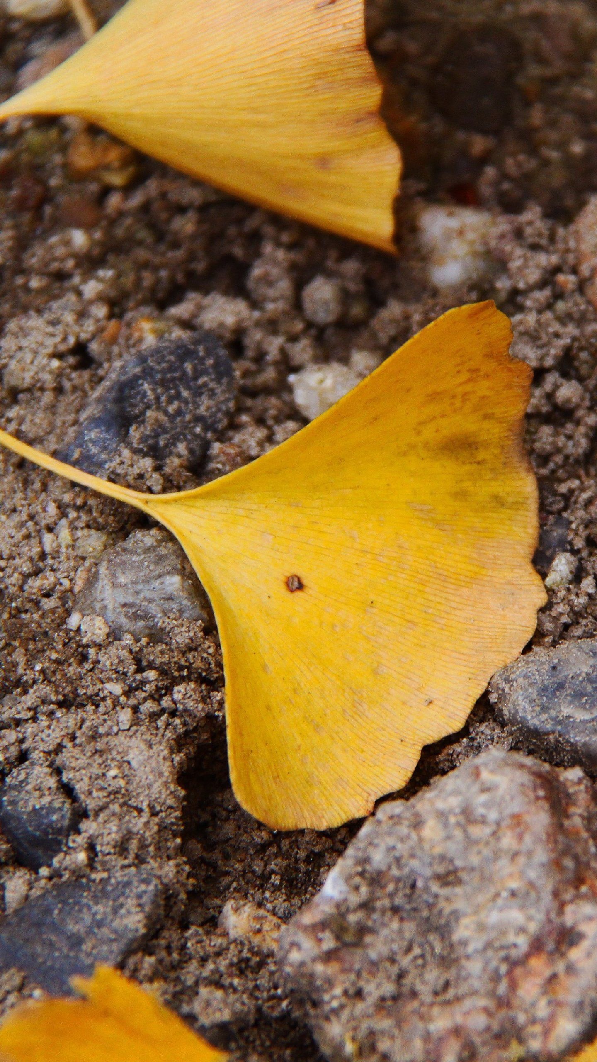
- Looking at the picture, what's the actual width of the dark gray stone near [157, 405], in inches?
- 0.6 inches
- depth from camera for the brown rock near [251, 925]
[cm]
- 11.1 centimetres
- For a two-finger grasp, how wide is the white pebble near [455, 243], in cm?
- 0.9 centimetres
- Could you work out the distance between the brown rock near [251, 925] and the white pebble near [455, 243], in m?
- 0.087 metres
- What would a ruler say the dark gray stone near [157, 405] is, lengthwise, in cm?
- 2.3 centimetres
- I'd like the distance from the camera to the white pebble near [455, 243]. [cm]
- 14.3 centimetres
